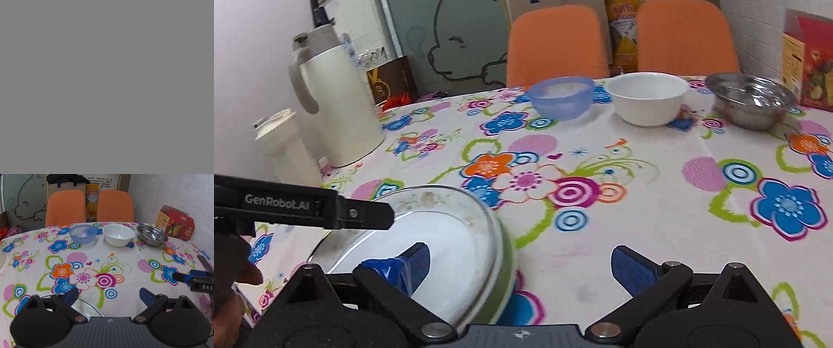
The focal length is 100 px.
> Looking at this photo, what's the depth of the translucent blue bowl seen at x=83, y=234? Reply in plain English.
The depth is 388 mm.
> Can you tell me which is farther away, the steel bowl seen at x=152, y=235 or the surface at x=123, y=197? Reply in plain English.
The surface at x=123, y=197 sits farther back.
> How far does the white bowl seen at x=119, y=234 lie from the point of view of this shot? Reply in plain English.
I'd say 396 mm.
